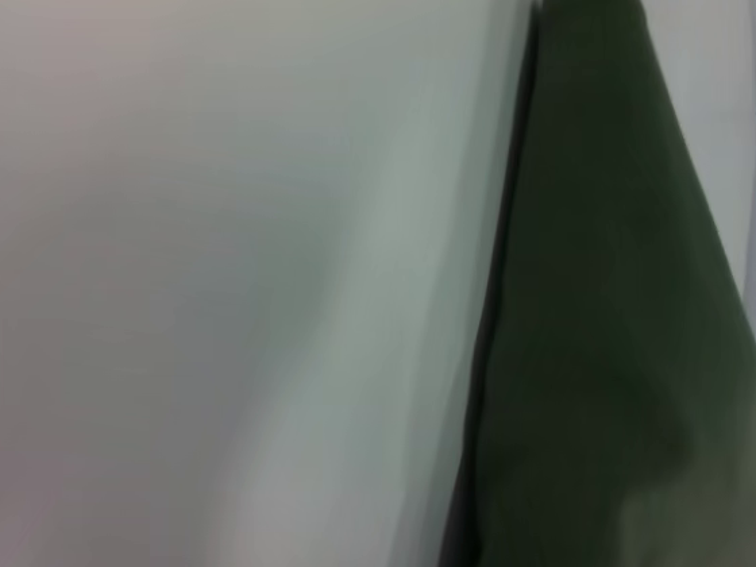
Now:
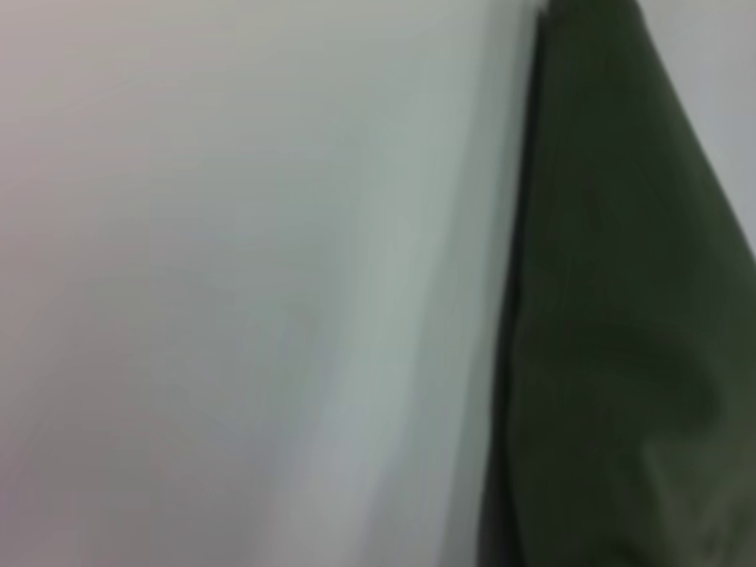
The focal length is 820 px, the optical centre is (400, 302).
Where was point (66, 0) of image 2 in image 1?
out of view
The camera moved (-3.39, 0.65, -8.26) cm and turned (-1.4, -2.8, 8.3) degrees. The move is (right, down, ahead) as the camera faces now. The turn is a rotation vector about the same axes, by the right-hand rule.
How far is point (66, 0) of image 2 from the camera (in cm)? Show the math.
In image 1: out of view, so can't triangulate
Depth by eye: about 12.1 cm
